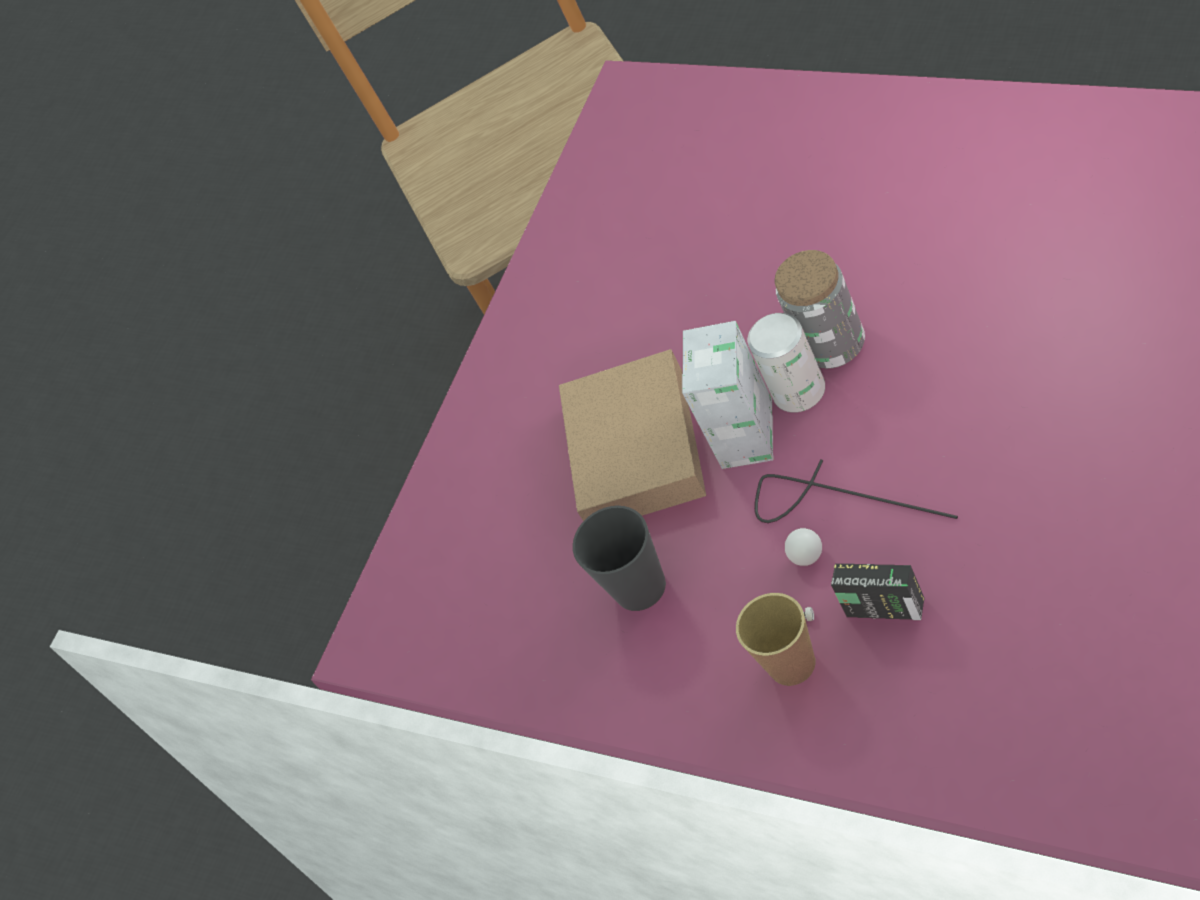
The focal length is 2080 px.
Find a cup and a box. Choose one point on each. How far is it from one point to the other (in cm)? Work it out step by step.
Cup: pixel (777, 637), depth: about 233.7 cm
Box: pixel (878, 591), depth: about 227.9 cm
Difference across the image: about 11.9 cm
Depth difference = 233.7 - 227.9 = 5.8 cm
Distance = sqrt(difference across the image^2 + depth difference^2) = sqrt(11.9^2 + 5.8^2) = 13.2 cm
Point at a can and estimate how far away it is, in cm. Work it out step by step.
Pixel: (786, 362)
Opposite edges: (762, 373), (811, 351)
Apparent span = sqrt((811 - 762)^2 + (373 - 351)^2) = 54 px
Actual span: about 6.4 cm
Distance from the camera = focal length * actual span / apparent span = 2080 * 6.4 / 54 = 246.5 cm
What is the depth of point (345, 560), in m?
3.763
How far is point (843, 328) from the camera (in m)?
2.495
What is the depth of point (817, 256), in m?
2.469
